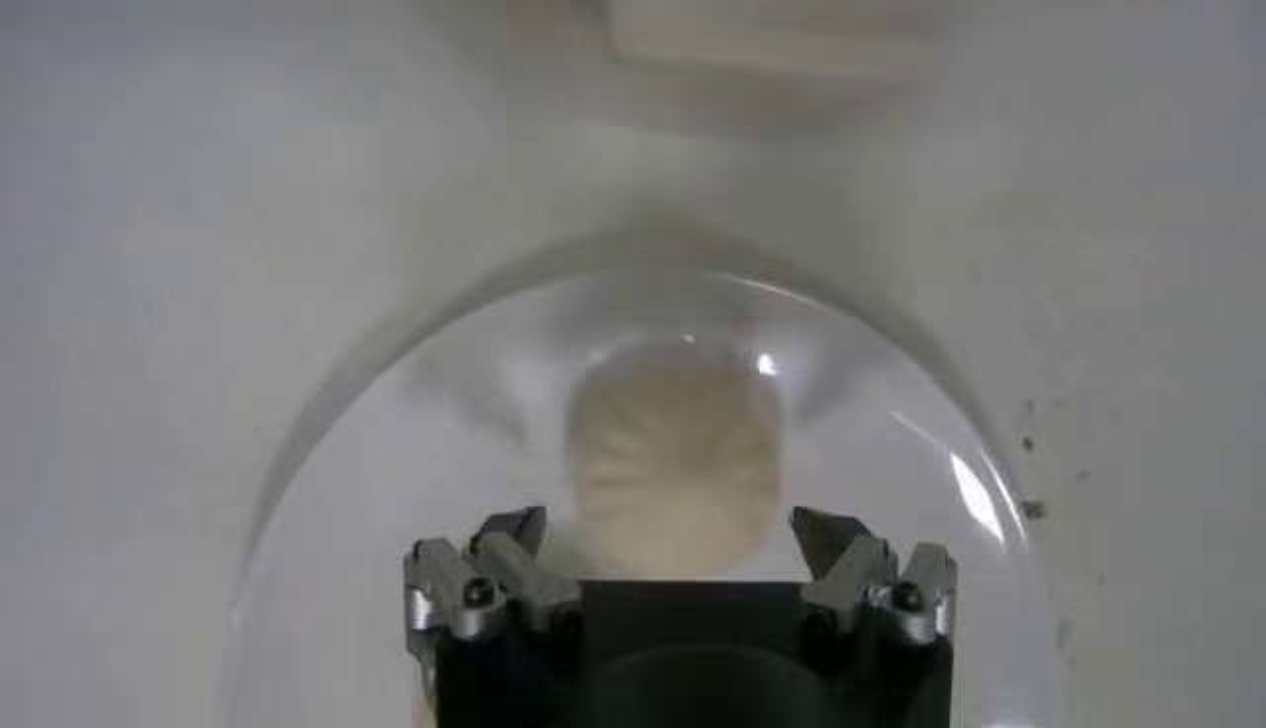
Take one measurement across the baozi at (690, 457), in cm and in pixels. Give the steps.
Actual span ≈ 8.6 cm
Edge pixels: (566, 457), (780, 457)
Span in the image = 780 - 566 = 214 px
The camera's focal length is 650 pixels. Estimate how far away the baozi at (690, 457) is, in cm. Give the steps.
Depth = focal length × actual span / span in the image = 650 × 8.6 / 214 = 26.1 cm
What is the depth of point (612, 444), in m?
0.25
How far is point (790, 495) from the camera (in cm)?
26.6
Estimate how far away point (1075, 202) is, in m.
0.30
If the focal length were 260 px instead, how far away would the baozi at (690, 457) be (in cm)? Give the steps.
Depth = focal length × actual span / span in the image = 260 × 8.6 / 214 = 10.4 cm
